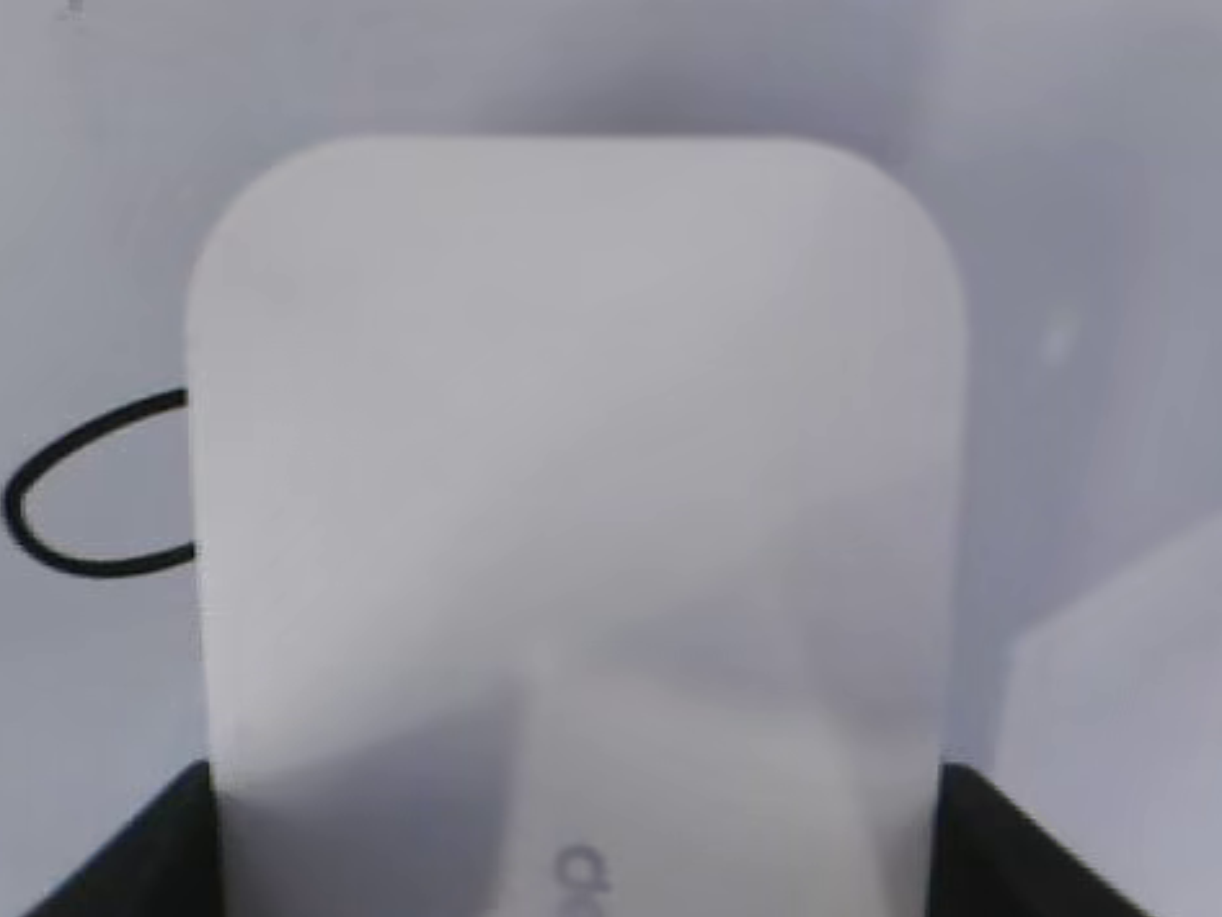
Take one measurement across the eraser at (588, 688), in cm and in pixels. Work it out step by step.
Real size ≈ 5.9 cm
Opposite edges: (207, 688), (944, 688)
Size in pixels = 944 - 207 = 737 px
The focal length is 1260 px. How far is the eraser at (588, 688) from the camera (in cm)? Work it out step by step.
Distance = focal length * real size / size in pixels = 1260 * 5.9 / 737 = 10.1 cm
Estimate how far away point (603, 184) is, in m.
0.095
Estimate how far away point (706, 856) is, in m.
0.105
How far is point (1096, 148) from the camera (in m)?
0.131
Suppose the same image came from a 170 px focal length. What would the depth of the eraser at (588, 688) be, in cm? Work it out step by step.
Distance = focal length * real size / size in pixels = 170 * 5.9 / 737 = 1.4 cm
